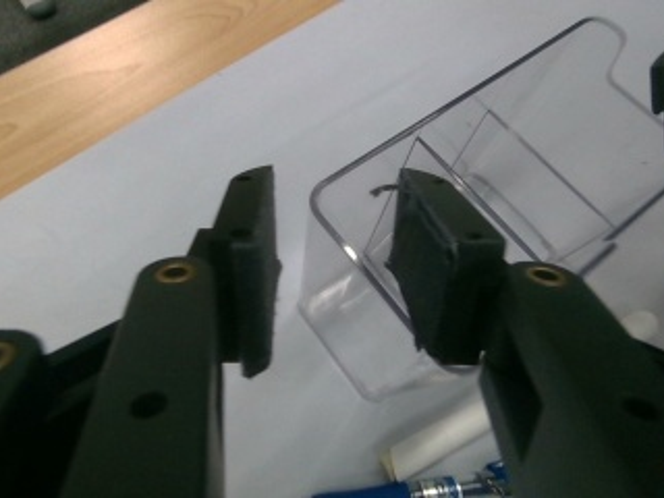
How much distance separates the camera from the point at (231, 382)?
196 millimeters
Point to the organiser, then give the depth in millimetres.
(530, 156), 262 millimeters
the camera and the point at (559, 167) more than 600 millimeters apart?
no
